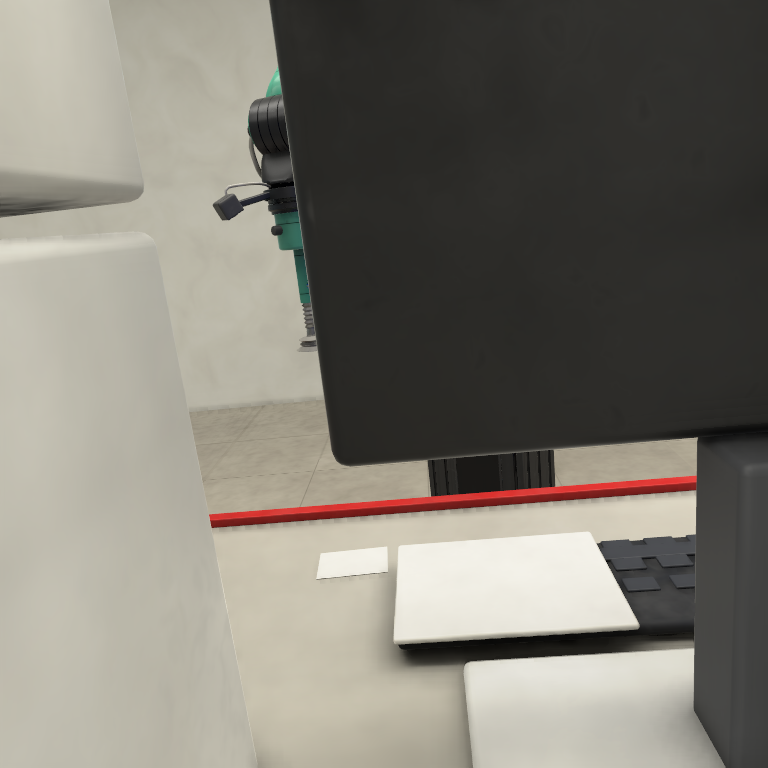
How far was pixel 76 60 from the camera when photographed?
1.203 feet

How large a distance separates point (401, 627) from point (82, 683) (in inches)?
17.24

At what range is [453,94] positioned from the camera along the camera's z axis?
42.8 centimetres

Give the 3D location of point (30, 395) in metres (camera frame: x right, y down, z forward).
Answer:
(-0.165, 0.005, 0.296)

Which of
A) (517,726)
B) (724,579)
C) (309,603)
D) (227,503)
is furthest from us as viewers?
(227,503)

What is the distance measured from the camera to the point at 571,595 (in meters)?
0.723

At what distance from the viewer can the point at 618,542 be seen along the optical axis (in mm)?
836

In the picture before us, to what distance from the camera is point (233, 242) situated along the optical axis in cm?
446.9

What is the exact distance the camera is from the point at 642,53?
416 mm

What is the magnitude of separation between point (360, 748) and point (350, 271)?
43.8 centimetres

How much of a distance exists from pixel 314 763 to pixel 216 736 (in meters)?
0.142

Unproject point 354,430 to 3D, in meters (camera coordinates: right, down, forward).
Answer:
(-0.023, 0.036, 0.492)

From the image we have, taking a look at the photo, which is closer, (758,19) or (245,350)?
(758,19)

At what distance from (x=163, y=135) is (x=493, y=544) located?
4.274m

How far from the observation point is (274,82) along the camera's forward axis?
2.501 ft

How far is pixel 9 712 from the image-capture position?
26.3 cm

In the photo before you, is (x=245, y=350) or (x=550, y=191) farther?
(x=245, y=350)

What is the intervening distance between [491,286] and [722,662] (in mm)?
344

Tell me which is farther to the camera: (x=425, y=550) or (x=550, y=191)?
(x=425, y=550)

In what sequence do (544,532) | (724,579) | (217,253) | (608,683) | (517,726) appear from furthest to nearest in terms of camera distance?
1. (217,253)
2. (544,532)
3. (608,683)
4. (517,726)
5. (724,579)

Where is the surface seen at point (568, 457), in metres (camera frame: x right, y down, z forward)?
(0.918, 0.366, 3.167)

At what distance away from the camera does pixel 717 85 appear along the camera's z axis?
0.418 m

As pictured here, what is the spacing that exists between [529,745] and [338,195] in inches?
19.01
